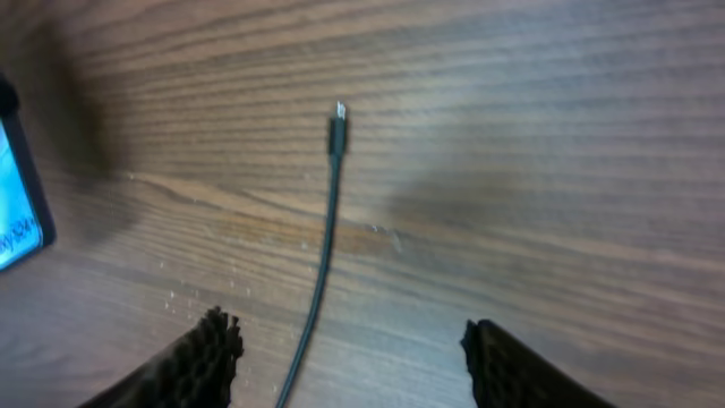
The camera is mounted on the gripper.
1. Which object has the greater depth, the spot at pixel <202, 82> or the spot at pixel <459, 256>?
the spot at pixel <202, 82>
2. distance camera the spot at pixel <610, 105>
16.6 centimetres
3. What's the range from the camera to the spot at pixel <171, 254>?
25.6 centimetres
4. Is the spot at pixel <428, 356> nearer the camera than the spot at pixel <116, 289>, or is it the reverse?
the spot at pixel <428, 356>
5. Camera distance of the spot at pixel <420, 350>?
21.1 centimetres
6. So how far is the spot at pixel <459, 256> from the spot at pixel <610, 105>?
10.0 centimetres
